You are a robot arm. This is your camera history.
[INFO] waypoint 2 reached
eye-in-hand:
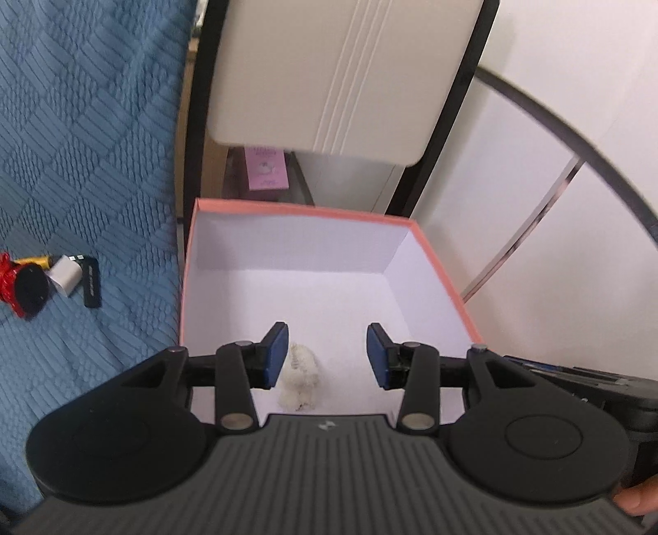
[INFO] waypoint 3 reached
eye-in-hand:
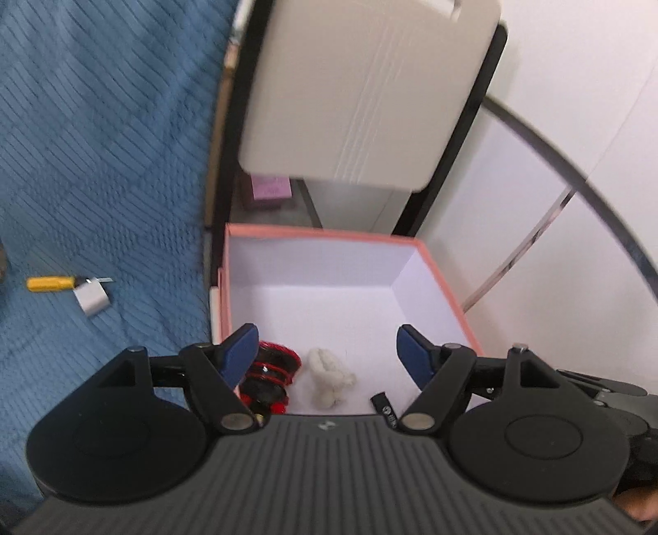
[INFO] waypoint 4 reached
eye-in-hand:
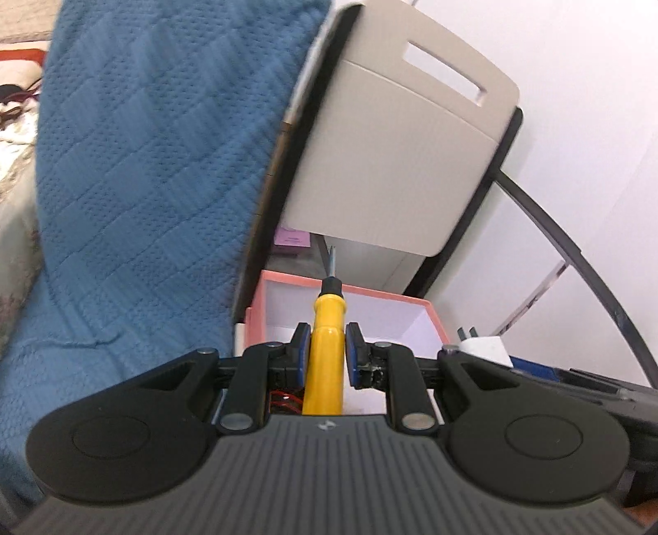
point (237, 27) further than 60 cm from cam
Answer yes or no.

No

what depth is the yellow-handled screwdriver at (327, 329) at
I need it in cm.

Approx. 14.7 cm

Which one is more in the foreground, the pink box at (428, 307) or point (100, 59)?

Point (100, 59)

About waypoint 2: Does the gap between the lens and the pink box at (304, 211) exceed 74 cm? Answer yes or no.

No

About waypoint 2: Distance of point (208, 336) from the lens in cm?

Approx. 34.9 cm

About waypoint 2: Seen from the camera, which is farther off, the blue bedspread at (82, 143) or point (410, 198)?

Point (410, 198)

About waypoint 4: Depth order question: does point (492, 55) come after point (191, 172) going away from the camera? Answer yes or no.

Yes

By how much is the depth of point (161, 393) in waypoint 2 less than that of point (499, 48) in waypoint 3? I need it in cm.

25.7 cm

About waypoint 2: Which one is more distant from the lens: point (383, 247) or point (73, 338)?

Point (383, 247)

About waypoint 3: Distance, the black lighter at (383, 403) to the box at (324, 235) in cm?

Approx. 25.1 cm

